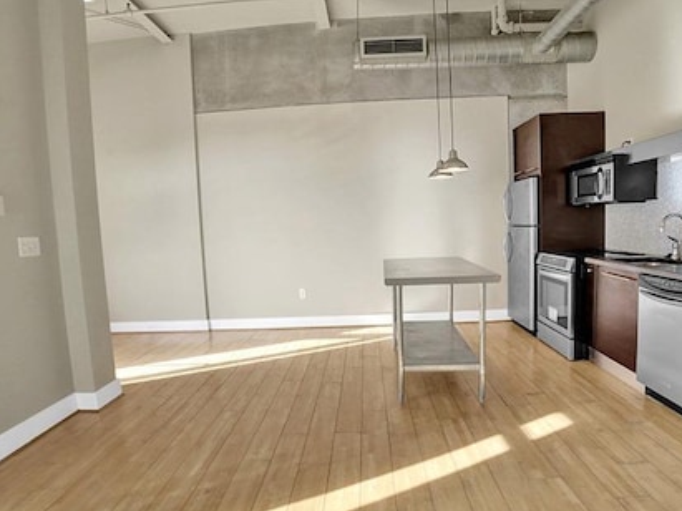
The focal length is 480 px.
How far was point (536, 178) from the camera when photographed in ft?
15.8

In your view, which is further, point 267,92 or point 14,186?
point 267,92

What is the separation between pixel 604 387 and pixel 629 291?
28.1 inches

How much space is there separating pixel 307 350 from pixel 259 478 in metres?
2.50

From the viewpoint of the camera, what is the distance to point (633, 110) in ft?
14.5

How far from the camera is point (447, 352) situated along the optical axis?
349 centimetres

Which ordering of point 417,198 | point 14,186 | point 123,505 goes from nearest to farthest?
point 123,505 → point 14,186 → point 417,198

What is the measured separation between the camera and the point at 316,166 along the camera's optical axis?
5.87 meters

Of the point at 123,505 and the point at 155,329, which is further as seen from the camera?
the point at 155,329

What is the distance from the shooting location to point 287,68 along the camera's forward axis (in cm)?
581

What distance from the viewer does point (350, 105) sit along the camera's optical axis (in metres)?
5.81

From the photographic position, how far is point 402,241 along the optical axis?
584 centimetres

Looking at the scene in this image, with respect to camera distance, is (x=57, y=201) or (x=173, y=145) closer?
(x=57, y=201)

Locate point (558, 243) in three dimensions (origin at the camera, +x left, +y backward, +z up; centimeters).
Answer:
(-217, -480, 11)

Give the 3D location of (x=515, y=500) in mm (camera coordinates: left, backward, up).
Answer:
(-755, -2017, -1062)

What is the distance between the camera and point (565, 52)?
512 centimetres

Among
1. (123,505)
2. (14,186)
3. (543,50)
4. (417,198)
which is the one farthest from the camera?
(417,198)

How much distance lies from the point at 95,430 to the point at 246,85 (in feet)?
13.9

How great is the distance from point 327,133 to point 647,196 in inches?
134

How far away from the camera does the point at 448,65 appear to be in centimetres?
561

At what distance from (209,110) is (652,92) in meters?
4.56

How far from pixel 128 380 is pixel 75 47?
8.42 feet

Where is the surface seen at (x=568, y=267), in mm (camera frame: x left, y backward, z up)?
(-1957, -4131, -116)
